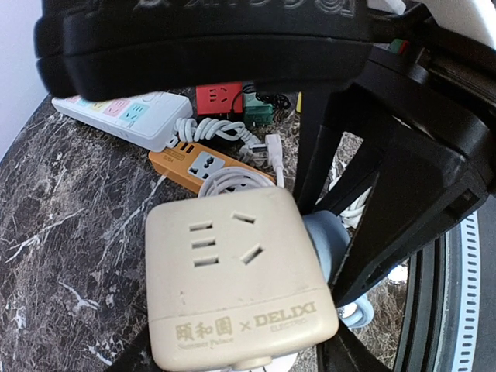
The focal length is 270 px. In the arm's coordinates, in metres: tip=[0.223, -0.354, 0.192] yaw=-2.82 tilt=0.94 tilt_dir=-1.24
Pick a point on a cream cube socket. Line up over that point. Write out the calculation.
Cream cube socket: pixel (238, 294)
Where the gripper would land: (247, 327)
Gap right in the picture: about -0.002 m
Gap up in the picture: about 0.010 m
Picture right, in the arm's axes = (cos(yaw), sin(yaw)) = (cos(-2.82), sin(-2.82)) = (-0.949, -0.316)
Picture up, in the arm's axes = (-sin(yaw), cos(yaw)) = (0.316, -0.949)
Move = gap right * picture right + gap up * picture up = -0.002 * (-0.949, -0.316) + 0.010 * (0.316, -0.949) = (0.005, -0.009) m
Target = tip + move = (0.223, -0.354) + (0.005, -0.009) = (0.228, -0.363) m
Length of the move = sqrt(0.005^2 + (-0.009)^2) = 0.010 m
Lined up before moving (within 0.02 m)? 0.010 < 0.02, so yes
